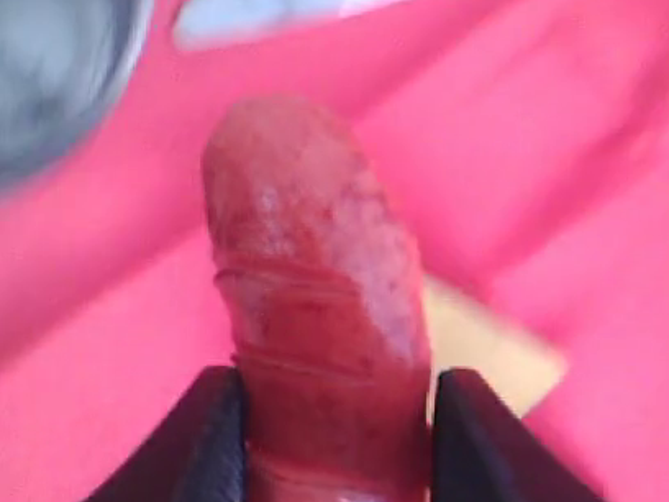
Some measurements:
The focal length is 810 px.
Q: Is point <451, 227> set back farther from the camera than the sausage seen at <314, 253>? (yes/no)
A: Yes
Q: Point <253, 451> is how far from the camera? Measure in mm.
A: 106 millimeters
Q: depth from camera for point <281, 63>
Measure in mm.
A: 209 millimeters
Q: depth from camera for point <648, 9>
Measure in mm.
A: 226 millimeters
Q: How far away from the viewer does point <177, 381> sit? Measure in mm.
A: 214 millimeters
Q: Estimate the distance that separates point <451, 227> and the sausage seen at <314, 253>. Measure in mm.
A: 130 millimeters
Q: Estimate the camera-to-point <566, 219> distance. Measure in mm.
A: 229 millimeters
